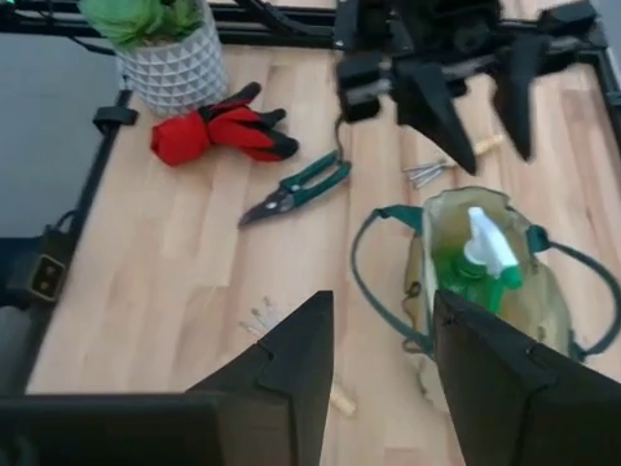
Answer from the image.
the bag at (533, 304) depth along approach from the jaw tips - 9.7 in
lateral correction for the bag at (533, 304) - right
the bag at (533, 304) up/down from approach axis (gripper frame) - down: 5.6 in
